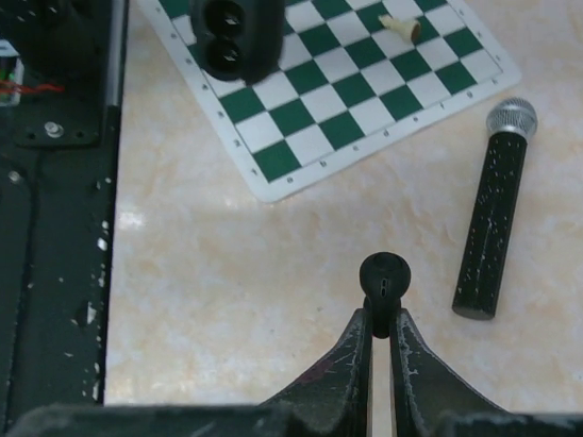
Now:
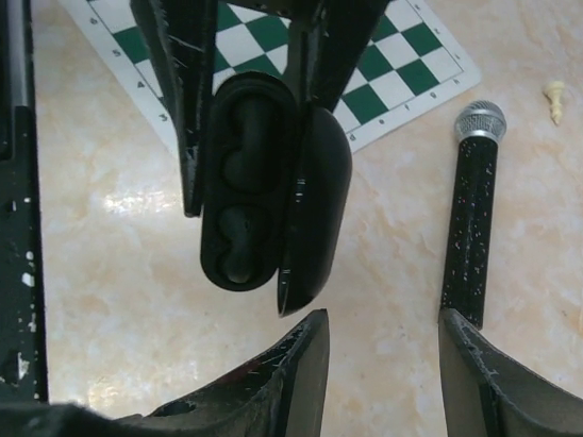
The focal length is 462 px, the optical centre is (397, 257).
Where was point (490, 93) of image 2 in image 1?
[530, 92]
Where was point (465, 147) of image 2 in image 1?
[493, 142]
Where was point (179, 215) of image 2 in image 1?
[224, 197]
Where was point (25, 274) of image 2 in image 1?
[100, 240]
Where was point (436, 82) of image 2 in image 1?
[474, 82]
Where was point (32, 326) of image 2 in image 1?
[101, 282]
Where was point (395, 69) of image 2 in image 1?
[433, 70]
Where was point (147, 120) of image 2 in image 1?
[207, 117]
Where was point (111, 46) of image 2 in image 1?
[185, 56]
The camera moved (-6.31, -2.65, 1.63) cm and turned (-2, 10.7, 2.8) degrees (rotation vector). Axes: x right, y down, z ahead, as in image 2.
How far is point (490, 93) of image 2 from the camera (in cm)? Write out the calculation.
Match in image 1: (530, 92)
Lens distortion: small
Without the rotation = (530, 92) rotated by (2, -10.7, -2.8) degrees = (433, 75)
Parallax in x = 433 - 490 = -57 px
Pixels from centre = 433 - 397 = 36 px
Depth = (focal length * move right - pixels from centre * move ahead) / parallax = (462 * (-6.31) - 36 * 1.63) / (-57) = (-2915.22 - 58.68) / (-57) = -2973.9 / (-57) = 52.2 cm
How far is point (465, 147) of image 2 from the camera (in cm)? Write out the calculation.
Match in image 1: (493, 142)
Lens distortion: small
Without the rotation = (493, 142) rotated by (2, -10.7, -2.8) degrees = (400, 125)
Parallax in x = 400 - 465 = -65 px
Pixels from centre = 400 - 397 = 3 px
Depth = (focal length * move right - pixels from centre * move ahead) / parallax = (462 * (-6.31) - 3 * 1.63) / (-65) = (-2915.22 - 4.89) / (-65) = -2920.11 / (-65) = 44.9 cm
